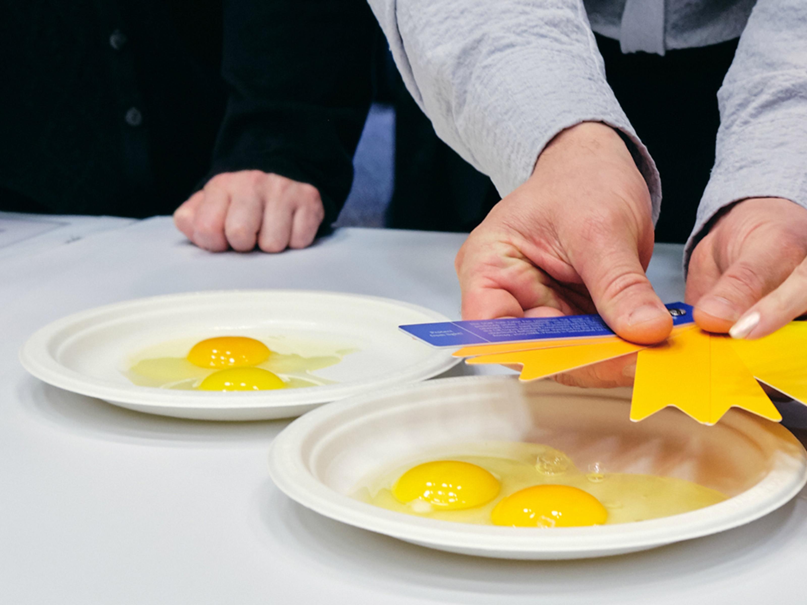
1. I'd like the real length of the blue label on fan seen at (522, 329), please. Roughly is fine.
5 inches
